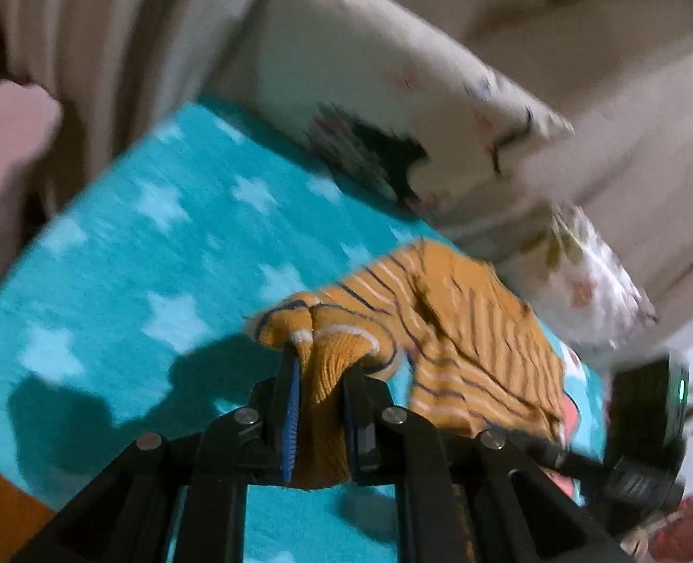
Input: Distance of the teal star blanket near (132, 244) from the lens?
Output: 23.5 cm
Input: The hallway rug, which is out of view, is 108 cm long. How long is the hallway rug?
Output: The hallway rug is 108 cm long.
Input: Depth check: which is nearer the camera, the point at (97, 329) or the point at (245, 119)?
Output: the point at (97, 329)
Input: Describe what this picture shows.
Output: A black gripper is pinching part of a striped, mustard-colored garment above a teal surface with a pale star pattern, with printed pillows and beige curtains behind it.
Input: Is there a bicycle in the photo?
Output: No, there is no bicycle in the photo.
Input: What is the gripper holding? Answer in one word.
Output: Garment
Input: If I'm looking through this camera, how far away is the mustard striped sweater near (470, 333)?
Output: 42.1 cm
